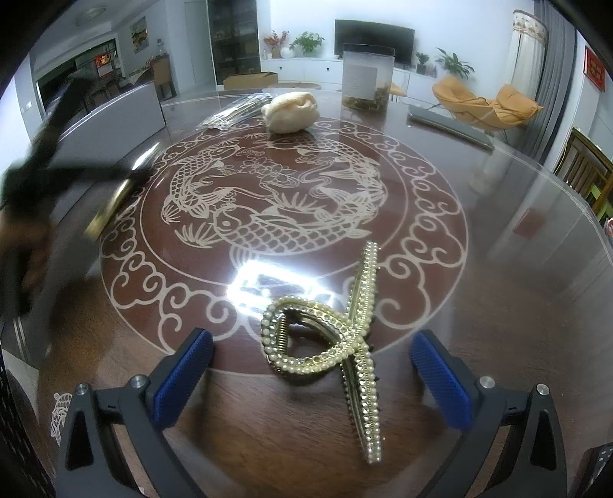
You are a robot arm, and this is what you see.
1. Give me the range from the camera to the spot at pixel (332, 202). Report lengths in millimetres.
Estimated at 162 millimetres.
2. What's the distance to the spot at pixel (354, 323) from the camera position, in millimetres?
It's roughly 90 millimetres from the lens.
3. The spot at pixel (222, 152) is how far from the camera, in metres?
It's 0.215 metres away.
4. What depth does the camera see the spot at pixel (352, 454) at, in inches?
Roughly 2.9 inches from the viewpoint.
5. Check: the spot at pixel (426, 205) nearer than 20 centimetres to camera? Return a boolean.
true
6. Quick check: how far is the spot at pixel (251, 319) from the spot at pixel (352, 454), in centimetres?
About 7.9 centimetres.
